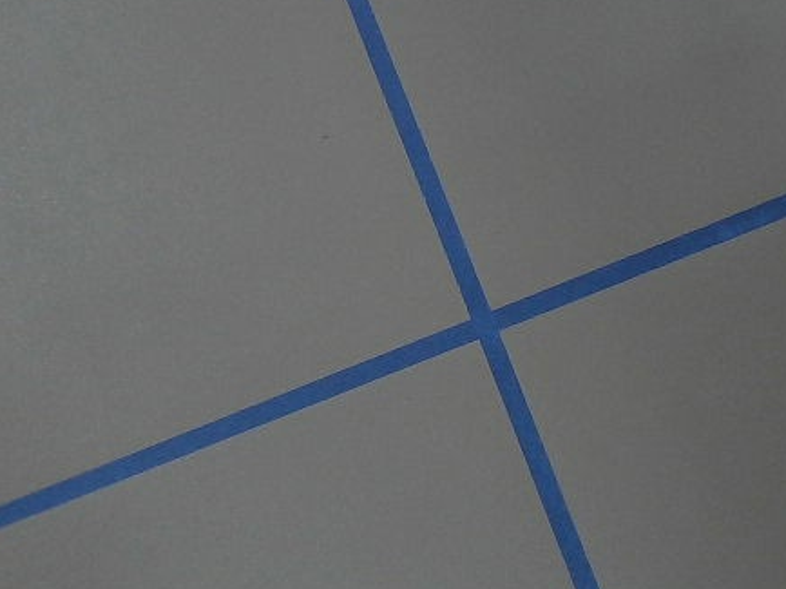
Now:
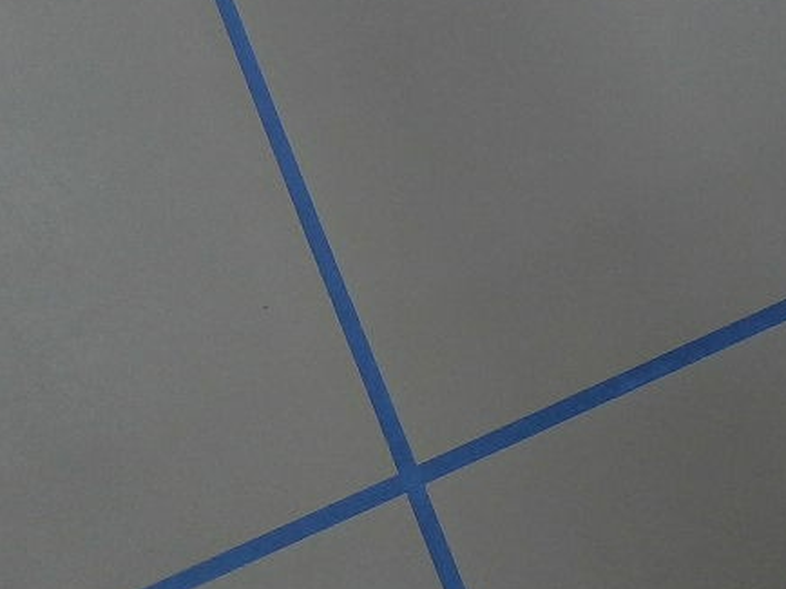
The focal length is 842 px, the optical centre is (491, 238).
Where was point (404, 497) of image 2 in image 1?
[477, 343]
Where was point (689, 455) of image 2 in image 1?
out of view
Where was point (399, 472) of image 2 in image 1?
[471, 317]
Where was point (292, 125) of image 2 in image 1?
out of view
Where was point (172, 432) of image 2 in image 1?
[224, 267]
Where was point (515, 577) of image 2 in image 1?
[596, 429]
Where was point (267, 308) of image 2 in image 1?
[326, 137]
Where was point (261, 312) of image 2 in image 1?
[320, 141]
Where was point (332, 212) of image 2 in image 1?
[399, 32]
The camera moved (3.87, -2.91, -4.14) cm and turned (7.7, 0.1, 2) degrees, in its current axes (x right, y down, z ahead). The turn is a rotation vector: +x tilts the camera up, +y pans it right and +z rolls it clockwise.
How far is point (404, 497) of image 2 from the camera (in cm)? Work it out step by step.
Match in image 1: (477, 343)
Lens distortion: small
Corrected for the turn = (477, 343) rotated by (-7.7, -0.1, -2) degrees = (481, 461)
Disparity in x = 481 − 404 = 77 px
Pixels from centre = 481 − 491 = -10 px
Depth = (focal length × move right − pixels from centre × move ahead) ÷ disparity = (842 × 3.87 − (-10) × (-4.14)) ÷ 77 = (3258.54 − 41.4) ÷ 77 = 3217.14 ÷ 77 = 41.8 cm
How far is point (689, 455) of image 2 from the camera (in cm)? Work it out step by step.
Match in image 1: out of view, so can't triangulate
Estimated depth ≈ 41.4 cm
